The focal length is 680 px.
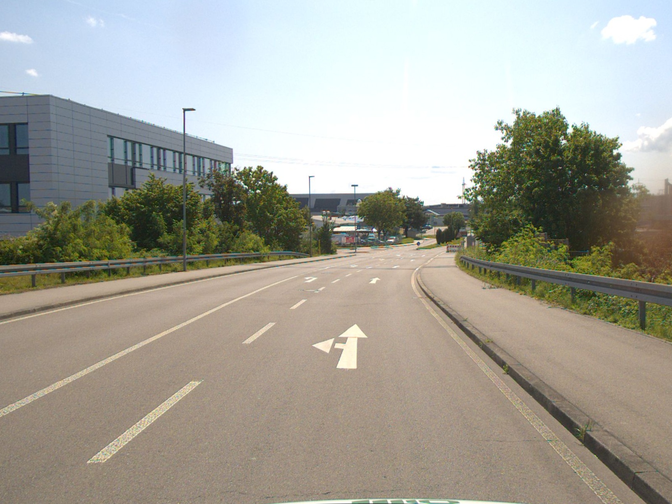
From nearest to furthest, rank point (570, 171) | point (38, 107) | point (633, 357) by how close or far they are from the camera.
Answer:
point (633, 357), point (570, 171), point (38, 107)

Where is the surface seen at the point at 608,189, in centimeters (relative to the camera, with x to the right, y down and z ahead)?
(1237, -272, 3019)

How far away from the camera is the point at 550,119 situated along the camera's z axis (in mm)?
36145

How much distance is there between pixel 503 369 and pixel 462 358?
0.95 metres

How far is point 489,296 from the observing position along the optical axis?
18.2 meters

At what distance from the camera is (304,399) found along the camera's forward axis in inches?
268

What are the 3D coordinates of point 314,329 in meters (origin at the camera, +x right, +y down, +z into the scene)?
(-0.39, 1.35, 12.51)

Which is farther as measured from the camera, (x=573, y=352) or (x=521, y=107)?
(x=521, y=107)

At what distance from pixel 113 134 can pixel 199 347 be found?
5621 cm

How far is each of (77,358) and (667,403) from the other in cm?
708

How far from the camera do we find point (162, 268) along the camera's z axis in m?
33.3

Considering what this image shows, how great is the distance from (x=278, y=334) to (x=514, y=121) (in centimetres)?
2794

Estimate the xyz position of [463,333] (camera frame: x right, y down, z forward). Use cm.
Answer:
(223, 137, 1185)

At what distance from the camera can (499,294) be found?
61.3ft

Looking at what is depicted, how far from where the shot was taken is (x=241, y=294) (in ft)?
67.5

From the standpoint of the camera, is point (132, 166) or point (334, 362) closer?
point (334, 362)

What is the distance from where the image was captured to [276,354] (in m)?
9.67

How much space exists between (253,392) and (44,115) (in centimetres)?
5205

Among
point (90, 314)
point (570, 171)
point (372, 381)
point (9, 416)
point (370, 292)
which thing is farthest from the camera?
point (570, 171)

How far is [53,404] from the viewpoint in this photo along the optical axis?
655 cm

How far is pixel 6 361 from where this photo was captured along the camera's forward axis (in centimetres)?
896

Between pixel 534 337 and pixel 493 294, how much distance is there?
8616 mm

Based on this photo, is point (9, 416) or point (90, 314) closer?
point (9, 416)
